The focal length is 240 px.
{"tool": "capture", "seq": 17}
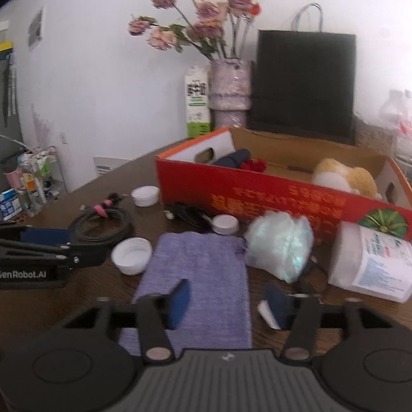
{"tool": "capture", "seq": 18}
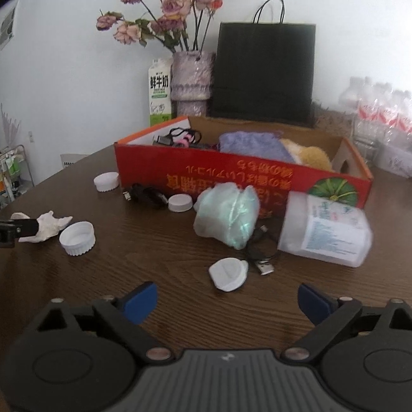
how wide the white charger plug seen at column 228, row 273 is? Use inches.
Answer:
Just about 1.3 inches.
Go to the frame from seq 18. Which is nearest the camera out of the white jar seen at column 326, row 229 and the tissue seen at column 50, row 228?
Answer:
The white jar, it seems.
